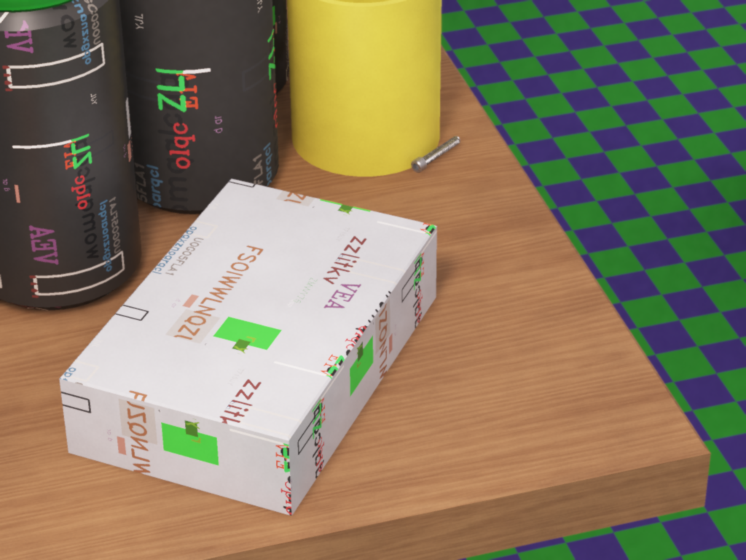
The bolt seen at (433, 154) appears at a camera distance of 0.912 m.
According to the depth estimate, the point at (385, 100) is 0.886 m from the camera.
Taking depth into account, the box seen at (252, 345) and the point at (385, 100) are 0.175 m apart.
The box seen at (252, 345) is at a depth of 0.751 m.
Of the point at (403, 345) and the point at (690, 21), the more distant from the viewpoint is the point at (690, 21).
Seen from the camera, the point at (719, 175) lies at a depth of 2.609 m.
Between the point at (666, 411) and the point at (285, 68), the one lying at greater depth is the point at (285, 68).
